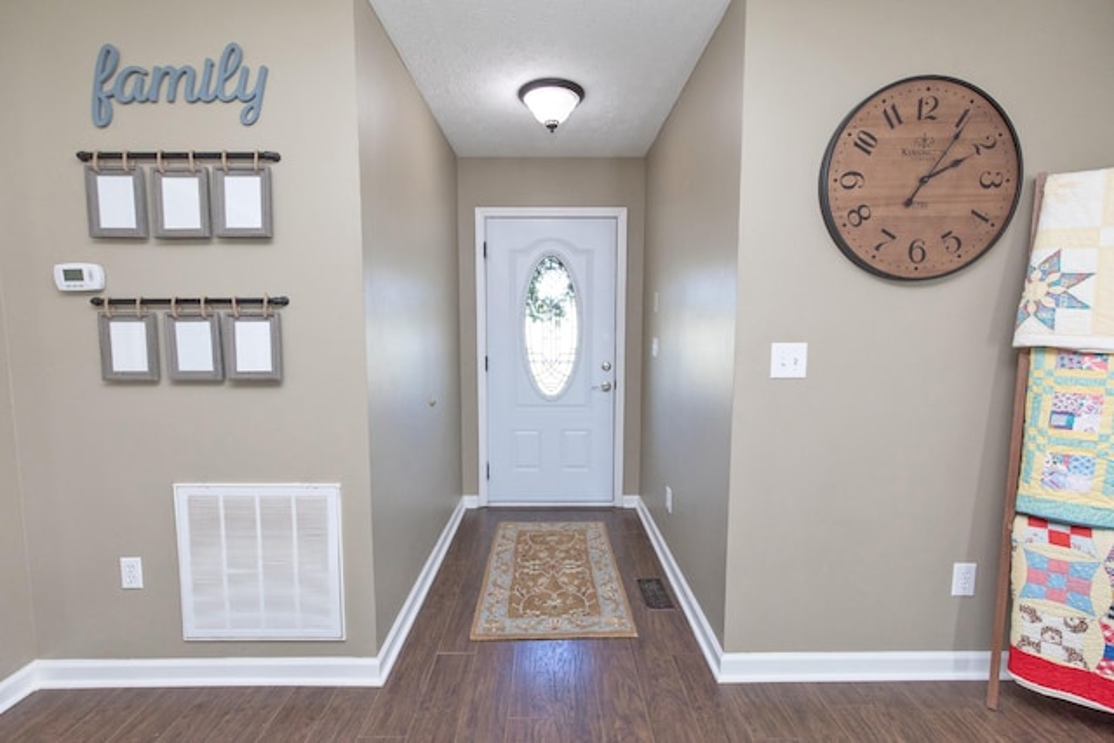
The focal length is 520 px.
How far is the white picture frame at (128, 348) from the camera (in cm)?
178.5
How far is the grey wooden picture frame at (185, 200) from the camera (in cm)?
174.5
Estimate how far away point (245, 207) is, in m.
1.75
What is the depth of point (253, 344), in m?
1.78
